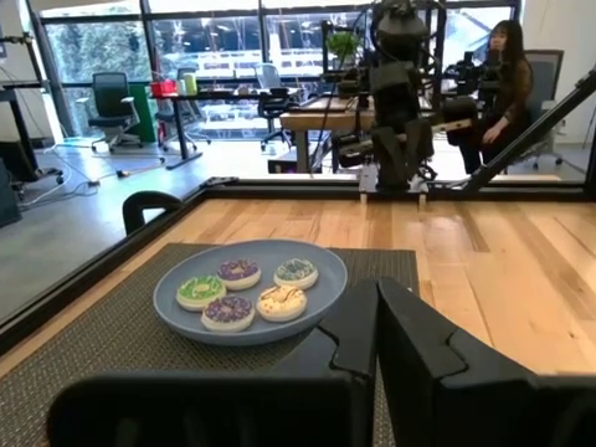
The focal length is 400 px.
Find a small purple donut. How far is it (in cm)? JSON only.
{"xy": [235, 271], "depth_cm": 45.9}
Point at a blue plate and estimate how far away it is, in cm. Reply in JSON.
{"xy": [268, 252], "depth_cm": 50.9}
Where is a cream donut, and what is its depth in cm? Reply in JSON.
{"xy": [296, 272], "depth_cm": 45.4}
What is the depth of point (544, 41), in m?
3.55
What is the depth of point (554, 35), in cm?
352.5
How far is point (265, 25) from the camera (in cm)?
372.2
